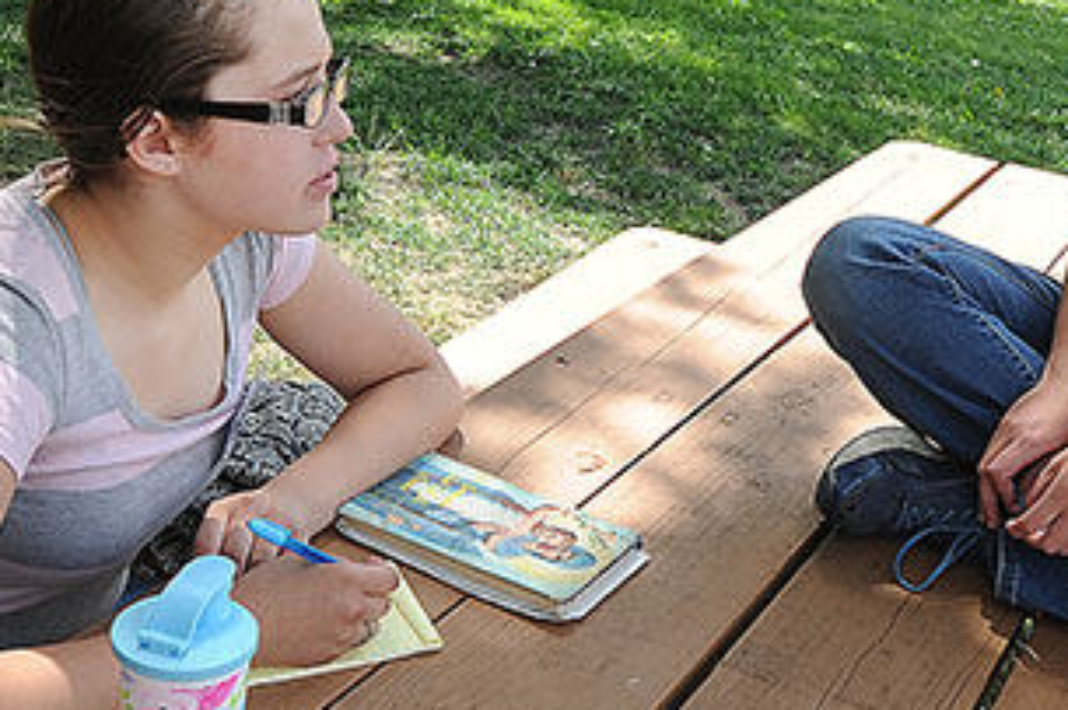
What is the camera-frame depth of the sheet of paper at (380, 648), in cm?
177.8
